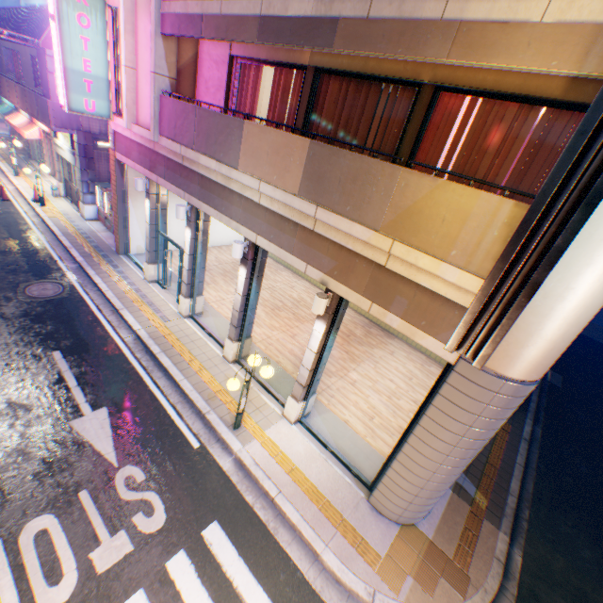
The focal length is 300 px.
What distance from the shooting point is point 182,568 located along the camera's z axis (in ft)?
17.8

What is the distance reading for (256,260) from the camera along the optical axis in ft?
27.2

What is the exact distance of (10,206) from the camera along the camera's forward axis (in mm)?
16125

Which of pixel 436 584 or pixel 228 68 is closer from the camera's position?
pixel 436 584

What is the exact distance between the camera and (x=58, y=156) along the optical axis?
1741 centimetres

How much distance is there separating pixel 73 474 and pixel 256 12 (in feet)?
33.0

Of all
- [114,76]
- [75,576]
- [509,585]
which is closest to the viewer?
[75,576]

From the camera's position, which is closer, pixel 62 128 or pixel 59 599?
pixel 59 599

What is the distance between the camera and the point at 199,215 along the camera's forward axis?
31.4ft

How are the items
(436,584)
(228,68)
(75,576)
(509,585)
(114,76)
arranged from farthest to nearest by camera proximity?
(114,76)
(228,68)
(509,585)
(436,584)
(75,576)

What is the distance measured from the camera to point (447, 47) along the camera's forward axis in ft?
13.3

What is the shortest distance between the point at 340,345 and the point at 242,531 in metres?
7.37

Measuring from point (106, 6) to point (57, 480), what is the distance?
13091 mm

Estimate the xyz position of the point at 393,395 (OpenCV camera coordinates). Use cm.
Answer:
(320, 327, 1051)

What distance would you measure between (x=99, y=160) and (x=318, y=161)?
15.4 meters

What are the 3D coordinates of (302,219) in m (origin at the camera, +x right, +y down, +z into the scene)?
(0.03, -1.76, 6.42)

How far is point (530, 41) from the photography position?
3521 mm

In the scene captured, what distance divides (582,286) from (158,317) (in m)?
11.4

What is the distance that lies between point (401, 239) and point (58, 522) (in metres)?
8.02

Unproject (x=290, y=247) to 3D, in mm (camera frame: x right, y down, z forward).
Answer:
(-251, -1257, 6996)

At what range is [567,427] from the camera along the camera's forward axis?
38.4 ft

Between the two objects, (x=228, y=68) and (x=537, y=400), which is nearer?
(x=228, y=68)

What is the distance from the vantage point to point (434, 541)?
6.70 meters
